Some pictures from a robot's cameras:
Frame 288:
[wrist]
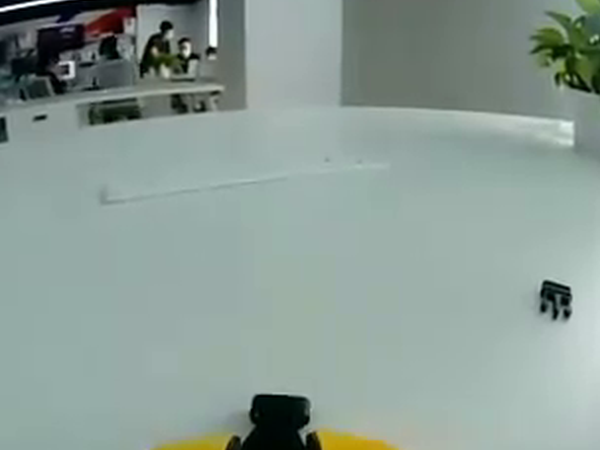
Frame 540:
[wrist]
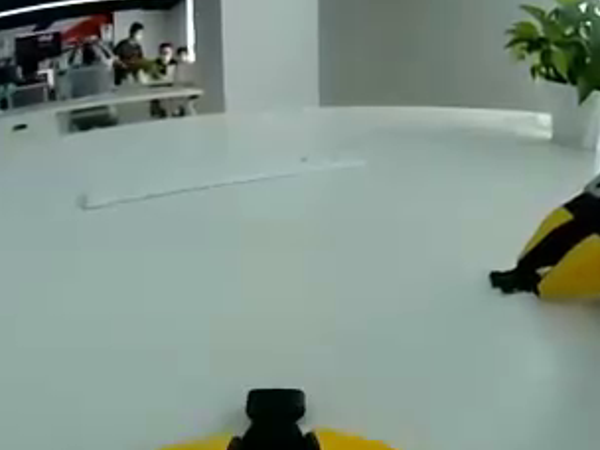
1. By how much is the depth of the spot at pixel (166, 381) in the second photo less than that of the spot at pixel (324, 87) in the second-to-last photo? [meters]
2.41 metres.
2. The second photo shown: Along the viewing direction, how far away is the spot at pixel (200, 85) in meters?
2.68 metres.
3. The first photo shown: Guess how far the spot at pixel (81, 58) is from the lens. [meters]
3.72 metres.
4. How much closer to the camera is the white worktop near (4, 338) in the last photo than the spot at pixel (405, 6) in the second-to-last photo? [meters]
2.28 metres.
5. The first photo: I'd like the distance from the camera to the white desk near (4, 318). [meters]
0.17 metres.
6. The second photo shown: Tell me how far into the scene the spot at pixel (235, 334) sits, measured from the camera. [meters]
0.17 metres.
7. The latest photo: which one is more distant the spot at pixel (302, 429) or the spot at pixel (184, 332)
The spot at pixel (184, 332).
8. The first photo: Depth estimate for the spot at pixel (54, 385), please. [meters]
0.13 metres.
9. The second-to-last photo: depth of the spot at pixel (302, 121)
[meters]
0.74 metres.
